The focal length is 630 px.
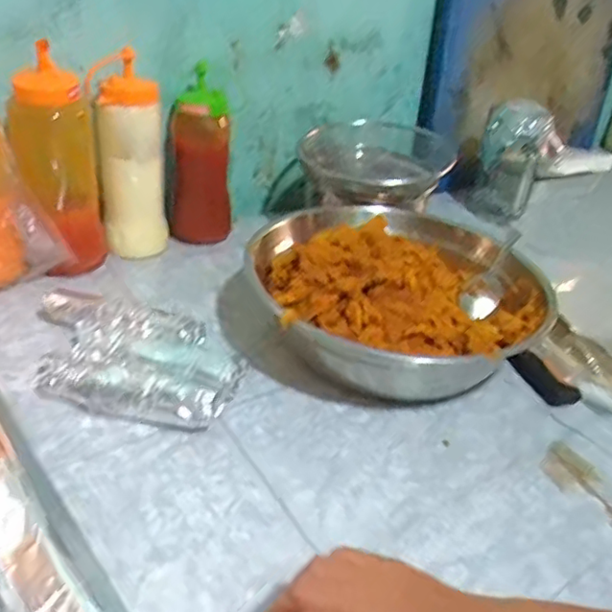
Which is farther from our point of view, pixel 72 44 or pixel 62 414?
pixel 72 44

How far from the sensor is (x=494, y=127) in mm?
900

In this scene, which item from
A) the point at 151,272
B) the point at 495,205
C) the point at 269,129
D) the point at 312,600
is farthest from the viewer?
the point at 495,205

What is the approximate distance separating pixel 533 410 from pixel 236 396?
27.2 centimetres

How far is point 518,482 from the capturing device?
0.494 metres

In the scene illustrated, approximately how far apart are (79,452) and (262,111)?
510mm

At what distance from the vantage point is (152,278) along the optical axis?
2.319ft

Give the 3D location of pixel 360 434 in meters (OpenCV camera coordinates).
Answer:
(0.046, 0.108, 0.529)

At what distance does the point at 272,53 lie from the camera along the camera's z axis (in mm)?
783

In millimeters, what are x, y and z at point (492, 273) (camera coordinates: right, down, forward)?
(195, -34, 657)

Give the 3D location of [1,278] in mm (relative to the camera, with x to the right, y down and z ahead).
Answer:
(-307, -28, 633)

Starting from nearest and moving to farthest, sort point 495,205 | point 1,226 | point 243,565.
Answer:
point 243,565
point 1,226
point 495,205

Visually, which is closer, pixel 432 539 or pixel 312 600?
pixel 312 600

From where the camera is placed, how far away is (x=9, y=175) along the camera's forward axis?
617 mm

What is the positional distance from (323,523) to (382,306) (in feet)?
0.623

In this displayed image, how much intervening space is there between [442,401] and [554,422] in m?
0.102

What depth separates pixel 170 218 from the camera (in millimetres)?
788

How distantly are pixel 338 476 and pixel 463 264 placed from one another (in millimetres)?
316

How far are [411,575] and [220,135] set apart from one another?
529mm

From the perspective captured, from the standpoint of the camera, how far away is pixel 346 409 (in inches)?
21.78

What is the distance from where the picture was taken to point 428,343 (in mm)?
531

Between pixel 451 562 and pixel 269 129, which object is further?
pixel 269 129

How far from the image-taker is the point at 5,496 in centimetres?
36.9
